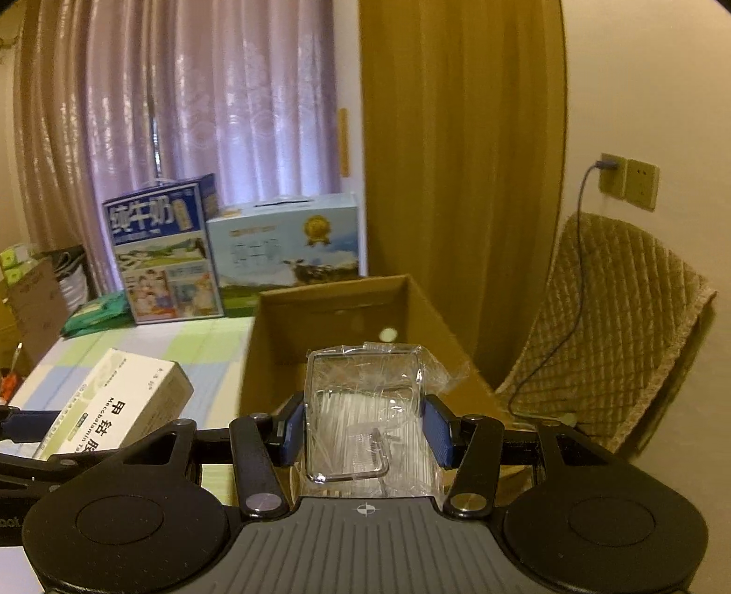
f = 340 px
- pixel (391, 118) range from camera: 25.9 inches
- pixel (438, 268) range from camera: 32.5 inches
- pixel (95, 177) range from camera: 49.5 inches
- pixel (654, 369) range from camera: 16.9 inches
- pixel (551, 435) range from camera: 3.0 inches
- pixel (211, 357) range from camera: 21.8 inches
